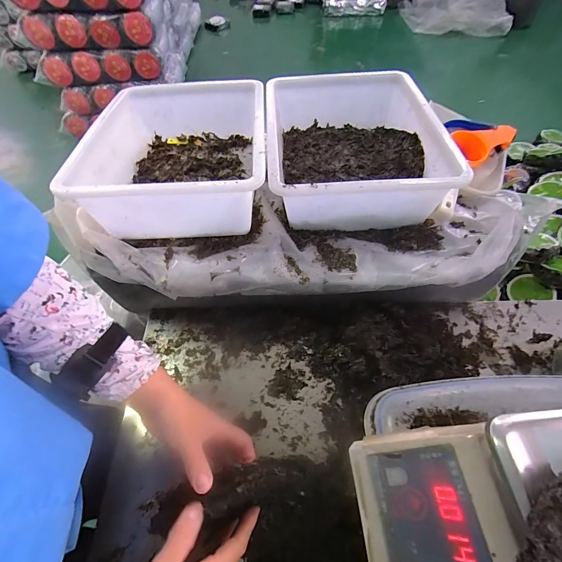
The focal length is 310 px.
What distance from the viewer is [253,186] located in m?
0.406

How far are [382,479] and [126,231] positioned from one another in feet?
1.521

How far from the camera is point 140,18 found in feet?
5.638

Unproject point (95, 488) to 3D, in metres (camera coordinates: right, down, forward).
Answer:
(-0.283, 0.316, 0.474)

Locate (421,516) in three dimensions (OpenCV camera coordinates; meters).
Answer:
(0.120, 0.202, 0.266)

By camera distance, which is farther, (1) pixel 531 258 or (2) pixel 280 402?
(1) pixel 531 258

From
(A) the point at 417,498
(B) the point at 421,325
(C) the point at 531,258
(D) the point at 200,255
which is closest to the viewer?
(A) the point at 417,498

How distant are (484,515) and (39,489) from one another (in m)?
0.327

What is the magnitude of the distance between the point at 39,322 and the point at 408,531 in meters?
0.378

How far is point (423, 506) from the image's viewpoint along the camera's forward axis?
268mm

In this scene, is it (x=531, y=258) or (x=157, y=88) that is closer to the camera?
(x=157, y=88)

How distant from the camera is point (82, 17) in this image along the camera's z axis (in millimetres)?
1706

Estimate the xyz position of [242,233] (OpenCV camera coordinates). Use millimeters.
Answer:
(-62, -77, 504)

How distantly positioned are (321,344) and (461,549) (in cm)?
35.6

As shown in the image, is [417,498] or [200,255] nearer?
[417,498]

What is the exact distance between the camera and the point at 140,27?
1.747 metres

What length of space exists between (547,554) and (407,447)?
0.379 ft

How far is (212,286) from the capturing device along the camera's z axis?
0.493 metres

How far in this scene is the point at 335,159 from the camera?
1.866ft

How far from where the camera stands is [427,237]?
502mm

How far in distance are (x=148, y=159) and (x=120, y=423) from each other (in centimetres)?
50.6

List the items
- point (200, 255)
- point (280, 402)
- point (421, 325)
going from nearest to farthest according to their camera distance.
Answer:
point (200, 255) < point (280, 402) < point (421, 325)

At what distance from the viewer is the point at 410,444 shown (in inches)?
11.40
